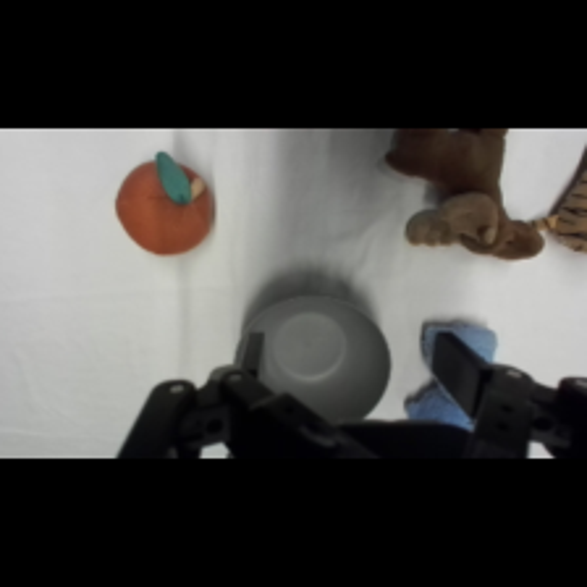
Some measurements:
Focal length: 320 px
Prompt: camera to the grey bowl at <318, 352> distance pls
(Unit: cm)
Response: about 41.4 cm

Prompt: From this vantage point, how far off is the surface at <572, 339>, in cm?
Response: about 41.0 cm

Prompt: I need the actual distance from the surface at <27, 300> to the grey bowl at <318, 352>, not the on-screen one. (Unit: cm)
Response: about 37.7 cm

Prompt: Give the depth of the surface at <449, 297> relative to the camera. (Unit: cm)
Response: about 39.5 cm

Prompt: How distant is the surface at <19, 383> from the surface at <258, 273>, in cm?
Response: about 36.9 cm

